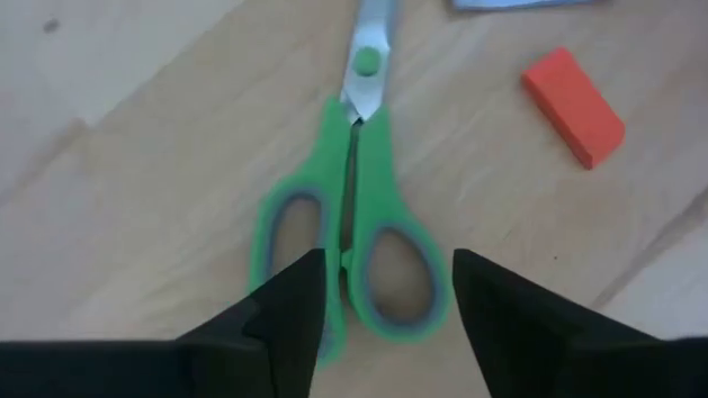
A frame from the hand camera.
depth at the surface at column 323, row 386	14.1 centimetres
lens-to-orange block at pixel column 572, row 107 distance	14.5 centimetres
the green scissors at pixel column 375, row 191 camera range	13.4 centimetres
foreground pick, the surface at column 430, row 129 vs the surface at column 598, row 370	The surface at column 598, row 370
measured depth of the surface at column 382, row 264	14.4 centimetres
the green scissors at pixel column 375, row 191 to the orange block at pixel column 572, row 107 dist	8.8 centimetres
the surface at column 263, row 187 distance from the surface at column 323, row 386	8.1 centimetres
